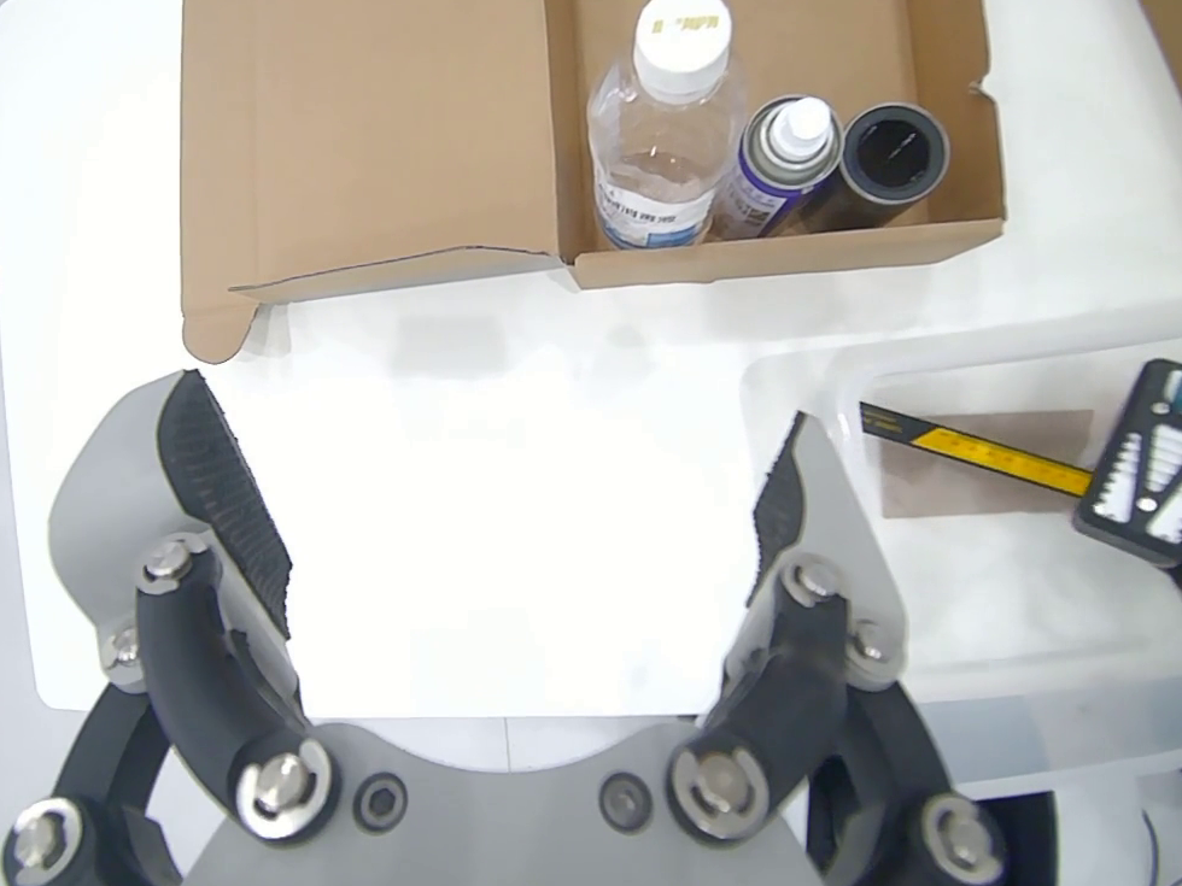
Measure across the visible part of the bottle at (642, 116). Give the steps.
Real size ≈ 6.1 cm
Endpoints: (587, 116), (744, 116)
Size in pixels = 744 - 587 = 157 px
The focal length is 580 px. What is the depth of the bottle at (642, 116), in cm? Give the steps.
Depth = focal length × real size / size in pixels = 580 × 6.1 / 157 = 22.5 cm
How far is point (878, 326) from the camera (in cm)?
33.6
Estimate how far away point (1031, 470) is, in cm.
30.0
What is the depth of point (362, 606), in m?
0.393
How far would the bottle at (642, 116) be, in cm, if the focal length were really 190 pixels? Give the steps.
Depth = focal length × real size / size in pixels = 190 × 6.1 / 157 = 7.4 cm
